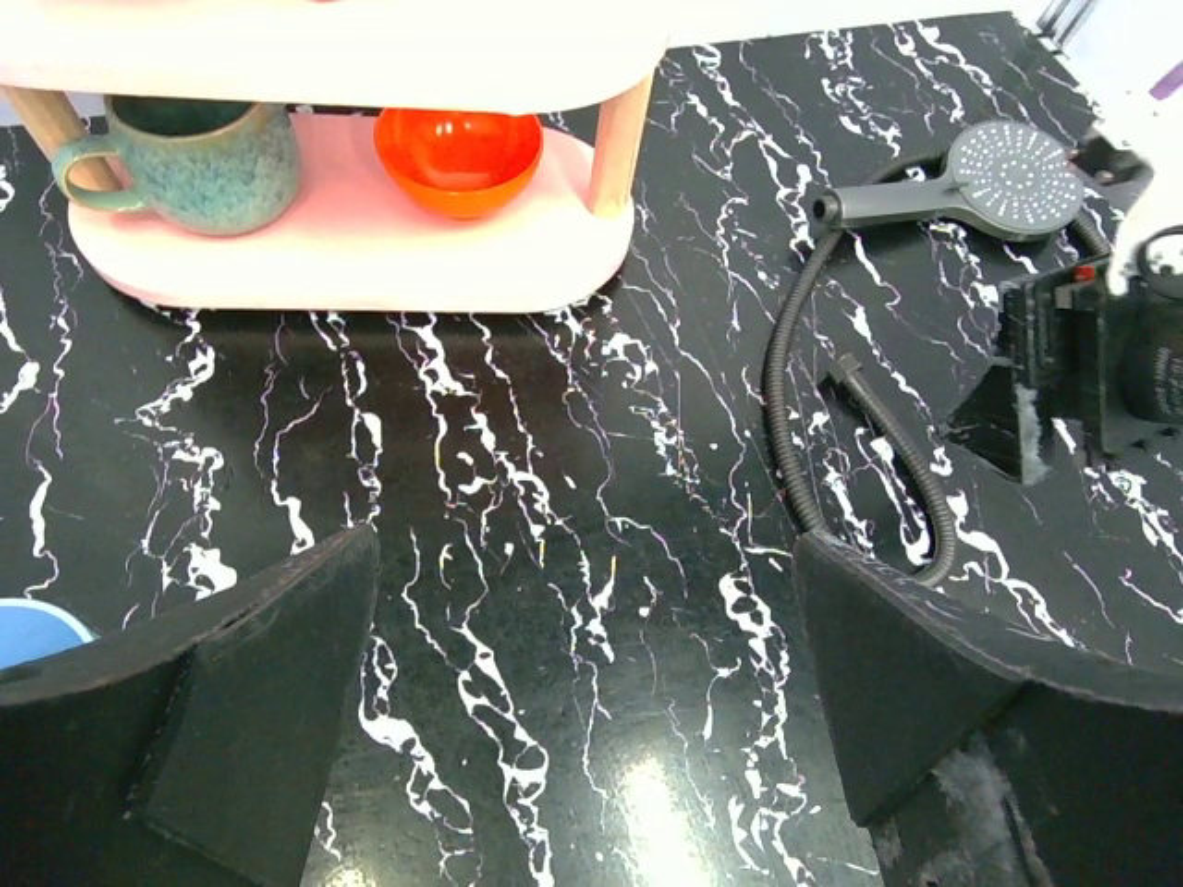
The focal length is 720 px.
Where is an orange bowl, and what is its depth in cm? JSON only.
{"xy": [463, 165], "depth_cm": 51.1}
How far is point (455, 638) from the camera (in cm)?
41.5
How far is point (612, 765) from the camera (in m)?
0.393
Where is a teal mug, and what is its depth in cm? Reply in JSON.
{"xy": [211, 165], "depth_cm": 43.1}
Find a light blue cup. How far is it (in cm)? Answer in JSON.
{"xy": [39, 629], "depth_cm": 28.9}
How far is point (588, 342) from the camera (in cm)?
52.0
